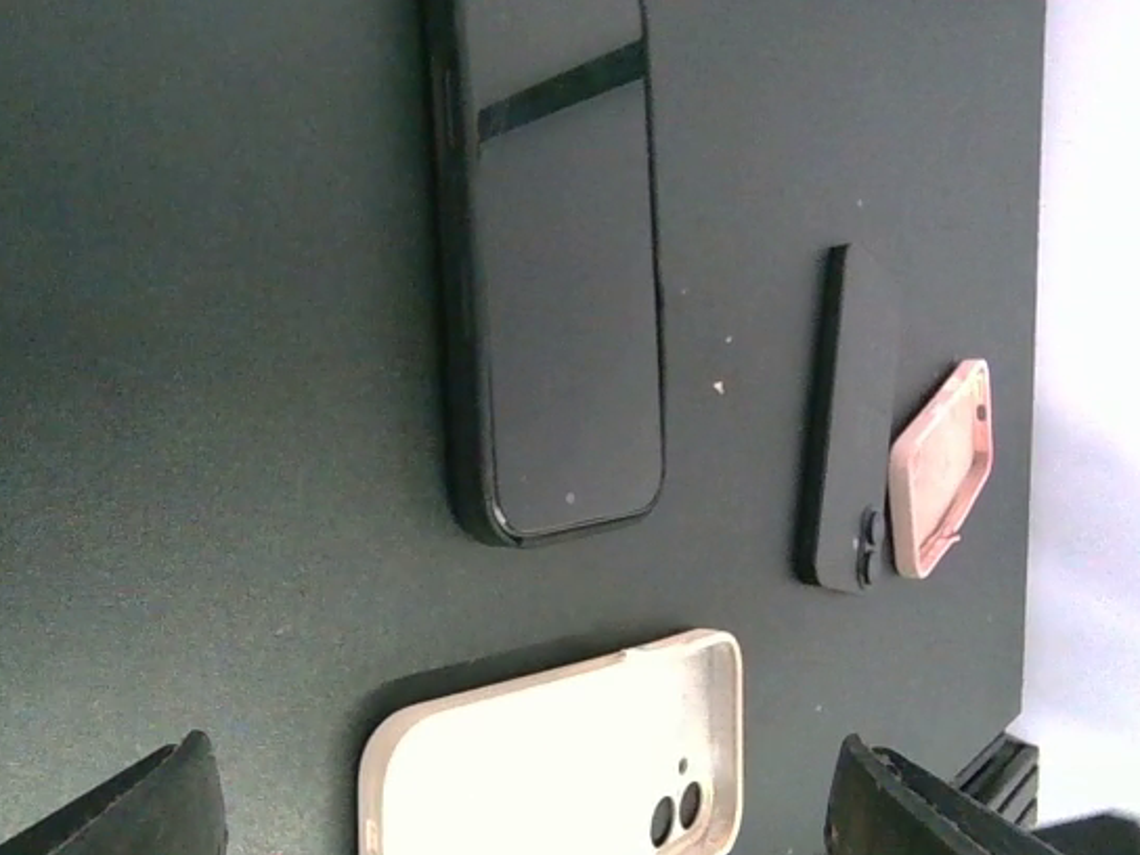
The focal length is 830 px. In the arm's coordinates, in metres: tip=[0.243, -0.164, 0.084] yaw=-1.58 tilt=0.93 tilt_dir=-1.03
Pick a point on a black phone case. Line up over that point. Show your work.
Black phone case: pixel (472, 499)
Spot straight below the gripper: (201, 686)
Offset right in the picture: about 0.060 m
Offset up in the picture: about 0.034 m
Picture right, in the arm's axes = (cos(yaw), sin(yaw)) = (cos(-1.58), sin(-1.58)) = (-0.009, -1.000)
Picture up, in the arm's axes = (-sin(yaw), cos(yaw)) = (1.000, -0.009)
Move = offset right * picture right + offset up * picture up = 0.060 * (-0.009, -1.000) + 0.034 * (1.000, -0.009) = (0.033, -0.060) m
New position = tip + move = (0.243, -0.164) + (0.033, -0.060) = (0.276, -0.224) m
Length of the move = sqrt(0.033^2 + (-0.060)^2) = 0.068 m
Lined up before moving (within 0.02 m)? 0.068 >= 0.02, so no
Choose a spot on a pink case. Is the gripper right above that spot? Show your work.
Pink case: pixel (944, 449)
Spot straight below the gripper: (201, 686)
Offset right in the picture: about 0.425 m
Offset up in the picture: about 0.060 m
Picture right, in the arm's axes = (cos(yaw), sin(yaw)) = (cos(-1.58), sin(-1.58)) = (-0.009, -1.000)
Picture up, in the arm's axes = (-sin(yaw), cos(yaw)) = (1.000, -0.009)
Move = offset right * picture right + offset up * picture up = 0.425 * (-0.009, -1.000) + 0.060 * (1.000, -0.009) = (0.056, -0.426) m
New position = tip + move = (0.243, -0.164) + (0.056, -0.426) = (0.299, -0.590) m
Length of the move = sqrt(0.056^2 + (-0.426)^2) = 0.430 m
Lined up (within 0.02 m)? 0.430 >= 0.02, so no
